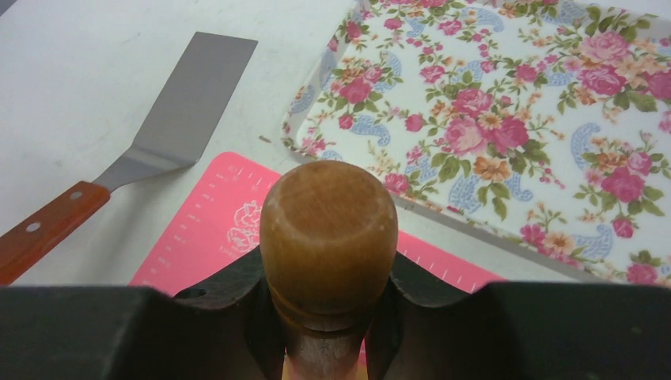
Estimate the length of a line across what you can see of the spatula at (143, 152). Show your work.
Real size ~ 24.1 cm
Opposite edges: (43, 257), (251, 40)
Apparent size = sqrt((251 - 43)**2 + (257 - 40)**2) = 301 px
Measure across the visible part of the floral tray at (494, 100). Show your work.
Real size ~ 26.3 cm
Opposite edges: (302, 87), (664, 153)
Apparent size = sqrt((664 - 302)**2 + (153 - 87)**2) = 368 px
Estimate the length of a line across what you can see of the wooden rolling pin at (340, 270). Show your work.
Real size ~ 2.7 cm
Opposite edges: (265, 270), (390, 270)
Apparent size = 390 - 265 = 125 px
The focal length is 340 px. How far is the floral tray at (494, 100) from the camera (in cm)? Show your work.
Depth = focal length * real size / apparent size = 340 * 26.3 / 368 = 24.3 cm
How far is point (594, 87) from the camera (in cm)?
25.8
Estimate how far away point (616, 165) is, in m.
0.234
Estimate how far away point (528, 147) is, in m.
0.247
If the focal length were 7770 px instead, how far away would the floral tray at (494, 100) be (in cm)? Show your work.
Depth = focal length * real size / apparent size = 7770 * 26.3 / 368 = 555.3 cm
